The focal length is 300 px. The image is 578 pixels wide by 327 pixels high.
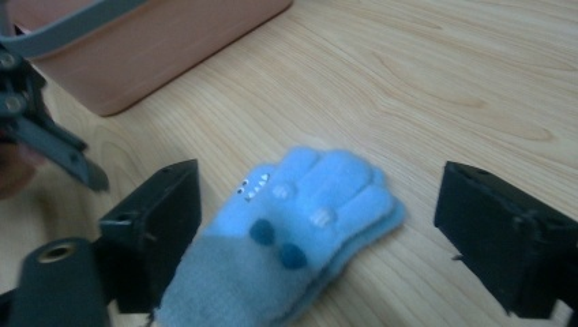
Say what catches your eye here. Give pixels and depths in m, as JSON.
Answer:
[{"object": "glove", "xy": [300, 230], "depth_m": 0.155}]

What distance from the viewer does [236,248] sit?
0.496 ft

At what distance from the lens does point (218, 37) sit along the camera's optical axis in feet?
0.970

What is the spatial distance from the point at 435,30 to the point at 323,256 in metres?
0.222

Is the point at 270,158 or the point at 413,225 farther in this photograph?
the point at 270,158

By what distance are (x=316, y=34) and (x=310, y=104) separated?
3.77 inches

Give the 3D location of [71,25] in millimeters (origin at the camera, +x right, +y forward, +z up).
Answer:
(-159, 216, 101)

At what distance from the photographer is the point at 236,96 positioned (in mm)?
259

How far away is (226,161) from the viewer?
0.219m

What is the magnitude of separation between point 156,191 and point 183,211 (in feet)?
0.036

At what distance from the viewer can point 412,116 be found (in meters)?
0.206

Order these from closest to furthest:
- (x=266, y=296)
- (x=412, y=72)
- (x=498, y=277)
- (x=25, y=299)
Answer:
(x=25, y=299)
(x=498, y=277)
(x=266, y=296)
(x=412, y=72)

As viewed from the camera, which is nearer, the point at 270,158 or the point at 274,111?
the point at 270,158

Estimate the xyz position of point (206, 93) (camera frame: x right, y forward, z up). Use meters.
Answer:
(-0.075, 0.271, 0.064)

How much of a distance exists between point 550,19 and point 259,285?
0.959ft

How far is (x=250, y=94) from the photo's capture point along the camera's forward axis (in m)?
0.257

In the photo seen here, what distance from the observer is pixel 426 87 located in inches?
8.60

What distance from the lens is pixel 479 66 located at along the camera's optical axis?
8.66 inches
